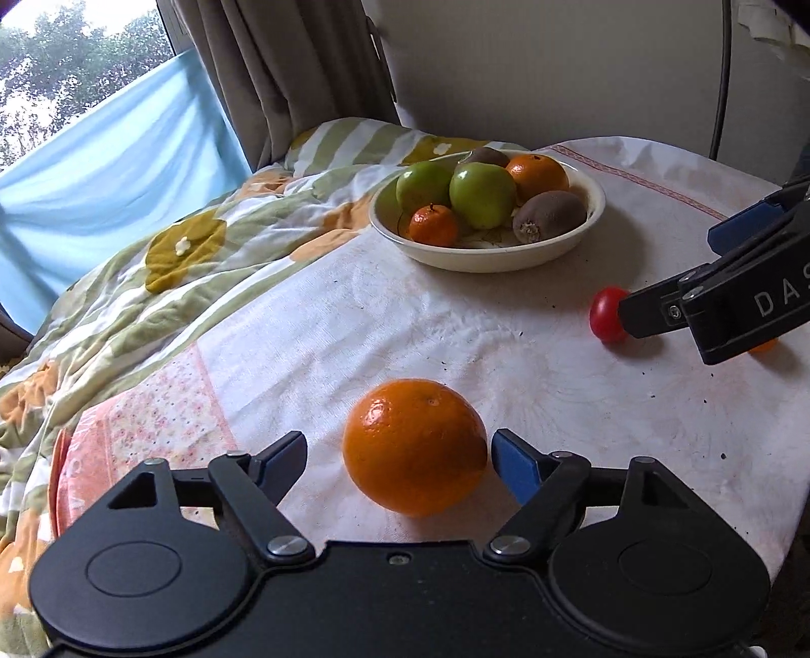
Q1. Determine whether the large orange located at (x=414, y=442) is wider than 1 inch. (yes/no)
A1. yes

